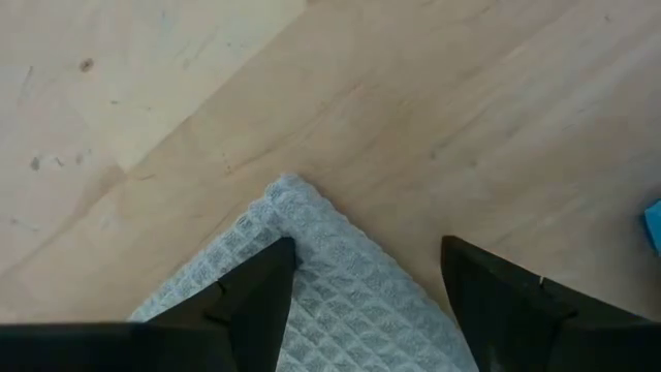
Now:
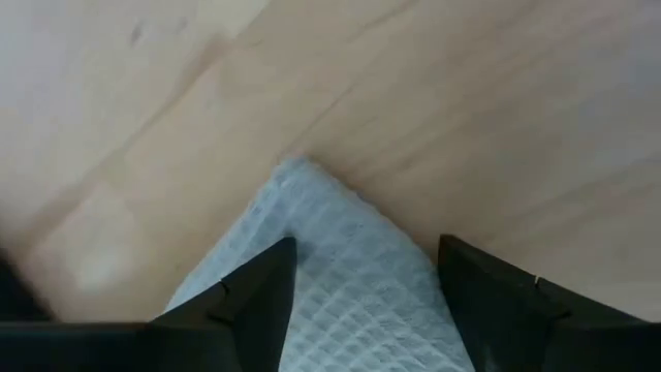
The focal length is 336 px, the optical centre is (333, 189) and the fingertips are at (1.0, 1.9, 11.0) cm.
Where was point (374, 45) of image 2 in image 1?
[249, 179]
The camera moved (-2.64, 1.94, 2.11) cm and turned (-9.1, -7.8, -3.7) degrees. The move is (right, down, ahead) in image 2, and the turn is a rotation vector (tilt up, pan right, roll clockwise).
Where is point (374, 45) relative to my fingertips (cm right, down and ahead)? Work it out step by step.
In image 1: (249, 179)
Lens distortion: small
Corrected for the turn = (249, 179) rotated by (9.1, 7.8, 3.7) degrees = (298, 122)
Disparity in y = 122 - 45 = 77 px
Pixels from centre = 122 - 189 = -67 px
Depth = (focal length * move down - pixels from centre * move ahead) / disparity = (336 * 1.94 - (-67) * 2.11) / 77 = (651.84 - (-141.37)) / 77 = 793.21 / 77 = 10.3 cm
Right of the camera = (x - centre x) * depth / focal length = (374 - 333) * 10.3 / 336 = 1.3 cm
Down from the camera = (y - centre y) * depth / focal length = (45 - 189) * 10.3 / 336 = -4.4 cm
Offset = (right, down, depth) - fingertips = (1.3, -4.4, 10.3) - (1.0, 1.9, 11.0) = (0.3, -6.3, -0.7) cm
Between the fingers? no
